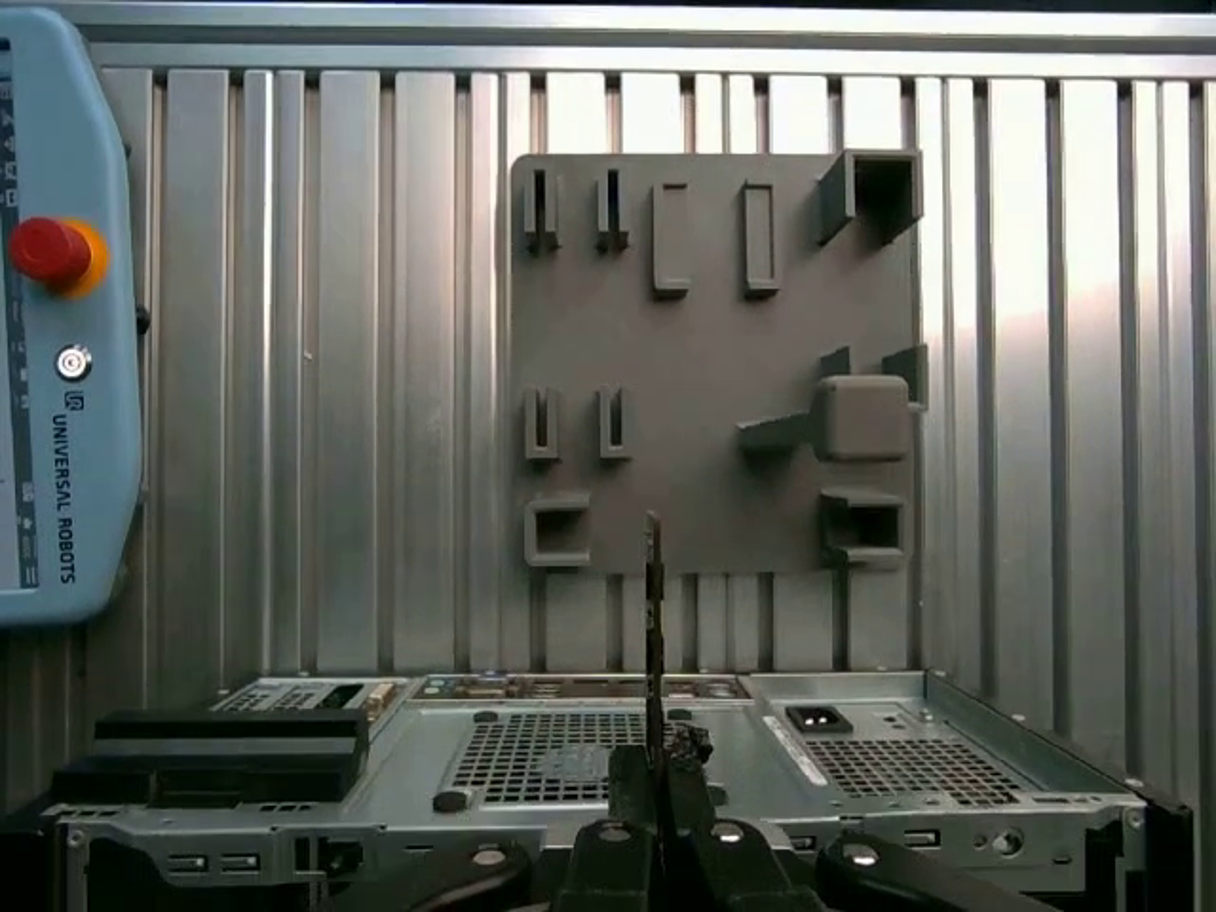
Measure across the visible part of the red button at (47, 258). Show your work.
True span ≈ 2.7 cm
Opposite edges: (40, 279), (61, 222)
Span in the image = sqrt((61 - 40)^2 + (279 - 222)^2) = 61 px
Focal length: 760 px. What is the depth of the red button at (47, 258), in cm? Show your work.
Depth = focal length * true span / span in the image = 760 * 2.7 / 61 = 33.6 cm
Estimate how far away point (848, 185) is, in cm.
35.2
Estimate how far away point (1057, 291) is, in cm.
39.8
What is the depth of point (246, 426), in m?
0.387
